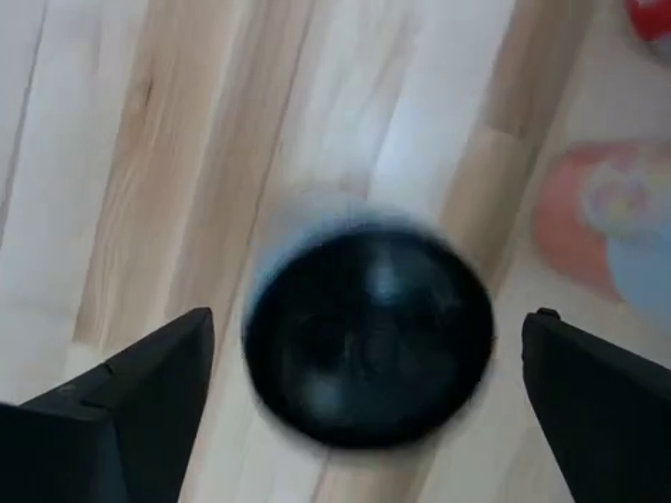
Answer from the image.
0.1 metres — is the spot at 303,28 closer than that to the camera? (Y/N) N
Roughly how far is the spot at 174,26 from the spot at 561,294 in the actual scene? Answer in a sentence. The actual distance between the spot at 174,26 and the spot at 561,294 is close to 0.230 metres.
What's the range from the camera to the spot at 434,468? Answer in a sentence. Along the camera's viewing axis, the spot at 434,468 is 0.234 metres out.
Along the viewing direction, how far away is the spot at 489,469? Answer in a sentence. The distance between the camera and the spot at 489,469 comes out to 0.235 metres.
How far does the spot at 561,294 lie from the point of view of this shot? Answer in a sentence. The scene depth at the spot at 561,294 is 0.221 metres.
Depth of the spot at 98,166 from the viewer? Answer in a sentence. The estimated depth of the spot at 98,166 from the camera is 0.231 metres.
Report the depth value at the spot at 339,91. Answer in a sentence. The camera is separated from the spot at 339,91 by 0.237 metres.
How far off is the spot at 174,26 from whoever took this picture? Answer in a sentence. From the lens, the spot at 174,26 is about 0.222 metres away.
